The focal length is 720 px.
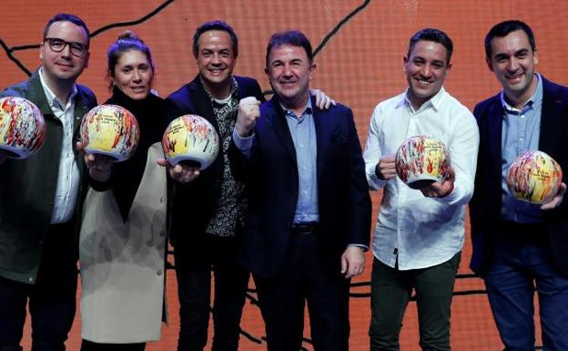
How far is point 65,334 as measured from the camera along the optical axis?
8.38 feet

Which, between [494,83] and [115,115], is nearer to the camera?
[115,115]

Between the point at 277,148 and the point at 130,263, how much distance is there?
2.25 ft

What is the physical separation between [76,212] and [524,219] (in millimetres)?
1578

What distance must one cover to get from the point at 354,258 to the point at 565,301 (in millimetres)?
754

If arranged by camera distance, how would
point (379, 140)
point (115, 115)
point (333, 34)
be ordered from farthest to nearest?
point (333, 34), point (379, 140), point (115, 115)

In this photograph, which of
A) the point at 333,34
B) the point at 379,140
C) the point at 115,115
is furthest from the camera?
the point at 333,34

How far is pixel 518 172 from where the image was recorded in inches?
92.0

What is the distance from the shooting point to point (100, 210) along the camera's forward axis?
2.57 m

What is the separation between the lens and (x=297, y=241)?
2.45 meters

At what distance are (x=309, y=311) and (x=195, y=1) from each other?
1.87m

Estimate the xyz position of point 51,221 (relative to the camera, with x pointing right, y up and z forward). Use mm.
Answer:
(-799, -159, 2471)

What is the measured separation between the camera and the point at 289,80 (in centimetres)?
246

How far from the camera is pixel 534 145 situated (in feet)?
8.24

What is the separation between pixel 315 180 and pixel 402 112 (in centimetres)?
43

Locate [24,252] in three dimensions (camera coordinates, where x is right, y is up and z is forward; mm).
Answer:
(-869, -259, 2404)

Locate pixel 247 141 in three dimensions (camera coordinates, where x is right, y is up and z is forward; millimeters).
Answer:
(-123, 113, 2404)

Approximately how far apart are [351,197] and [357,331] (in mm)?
1379

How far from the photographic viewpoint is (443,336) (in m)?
2.53

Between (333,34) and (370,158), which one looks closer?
(370,158)

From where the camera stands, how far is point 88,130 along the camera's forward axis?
7.40ft

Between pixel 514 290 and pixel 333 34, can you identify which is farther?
pixel 333 34

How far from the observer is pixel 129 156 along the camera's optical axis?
92.6 inches
